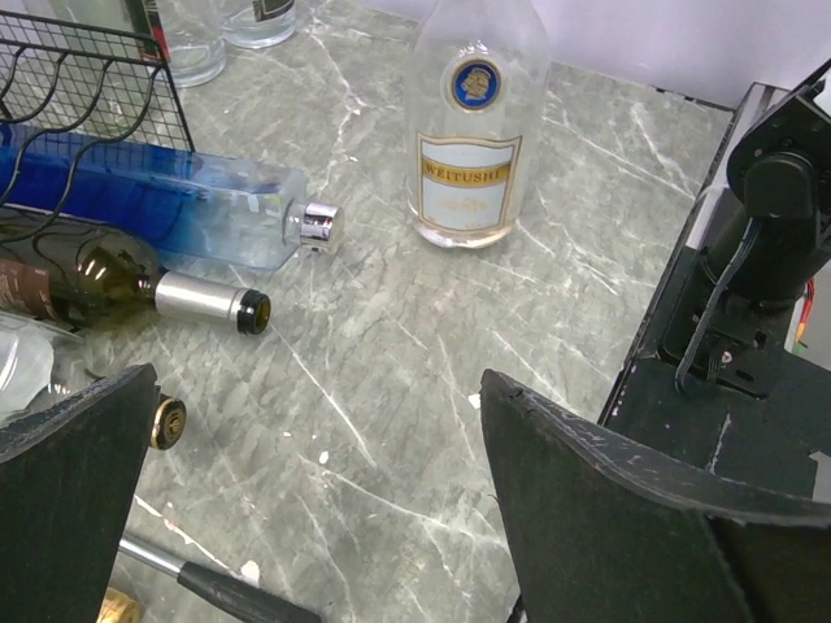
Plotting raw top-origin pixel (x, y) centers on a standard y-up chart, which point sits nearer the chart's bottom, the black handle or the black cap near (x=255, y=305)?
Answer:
the black cap
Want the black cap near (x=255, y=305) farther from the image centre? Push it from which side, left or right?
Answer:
right
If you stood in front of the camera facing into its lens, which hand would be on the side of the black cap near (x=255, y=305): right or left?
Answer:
right
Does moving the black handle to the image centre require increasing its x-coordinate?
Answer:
yes
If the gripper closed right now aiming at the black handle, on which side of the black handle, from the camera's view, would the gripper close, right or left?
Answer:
right
